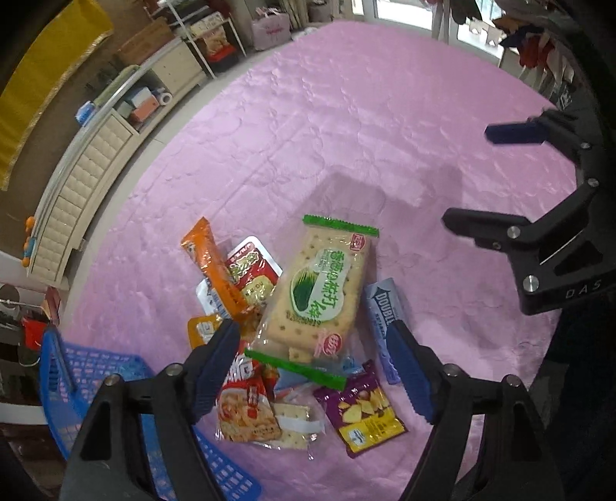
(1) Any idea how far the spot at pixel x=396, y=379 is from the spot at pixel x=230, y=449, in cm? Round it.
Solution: 17 centimeters
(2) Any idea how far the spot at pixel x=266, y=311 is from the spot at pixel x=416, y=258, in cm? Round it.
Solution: 12 centimeters
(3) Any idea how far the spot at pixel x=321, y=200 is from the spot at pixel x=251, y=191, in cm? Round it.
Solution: 7 centimeters
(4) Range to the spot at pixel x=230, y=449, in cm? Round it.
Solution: 16 centimeters
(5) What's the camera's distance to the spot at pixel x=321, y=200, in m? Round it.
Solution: 0.21 meters
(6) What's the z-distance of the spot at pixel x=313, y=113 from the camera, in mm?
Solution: 246 millimeters
